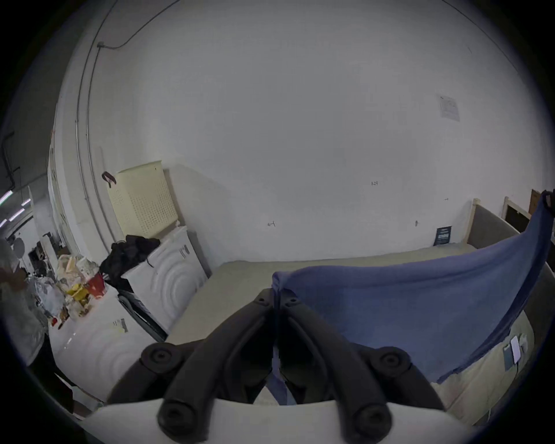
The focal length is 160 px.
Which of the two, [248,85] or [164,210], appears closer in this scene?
[248,85]

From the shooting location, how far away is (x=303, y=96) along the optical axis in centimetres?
68.7

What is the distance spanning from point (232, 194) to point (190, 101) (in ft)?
2.33

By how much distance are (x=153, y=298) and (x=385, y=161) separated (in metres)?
1.47

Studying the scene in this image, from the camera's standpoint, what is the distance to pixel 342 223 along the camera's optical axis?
93.6cm

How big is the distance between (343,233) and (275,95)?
0.90 meters

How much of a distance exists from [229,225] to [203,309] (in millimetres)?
576

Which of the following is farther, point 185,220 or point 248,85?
point 185,220

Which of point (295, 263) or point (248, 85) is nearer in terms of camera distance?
point (248, 85)

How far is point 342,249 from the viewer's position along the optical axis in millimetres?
1008

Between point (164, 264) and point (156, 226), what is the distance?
0.24 meters

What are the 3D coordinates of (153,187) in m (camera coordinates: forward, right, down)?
(0.839, -0.795, -0.224)

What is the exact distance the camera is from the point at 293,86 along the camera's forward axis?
2.197 feet

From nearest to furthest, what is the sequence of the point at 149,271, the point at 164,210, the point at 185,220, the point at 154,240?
the point at 149,271, the point at 154,240, the point at 164,210, the point at 185,220

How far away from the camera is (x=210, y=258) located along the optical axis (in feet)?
4.23

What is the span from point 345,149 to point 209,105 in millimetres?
841

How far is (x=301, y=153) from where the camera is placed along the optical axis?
2.696ft

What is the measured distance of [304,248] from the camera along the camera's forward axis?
41.74 inches

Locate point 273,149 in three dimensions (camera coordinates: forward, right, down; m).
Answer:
(0.839, -0.024, -0.401)

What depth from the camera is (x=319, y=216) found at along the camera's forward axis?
0.95 metres

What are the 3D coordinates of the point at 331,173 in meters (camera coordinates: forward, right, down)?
(0.833, 0.287, -0.269)

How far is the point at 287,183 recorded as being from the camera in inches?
35.72

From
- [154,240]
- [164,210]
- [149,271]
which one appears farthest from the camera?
[164,210]
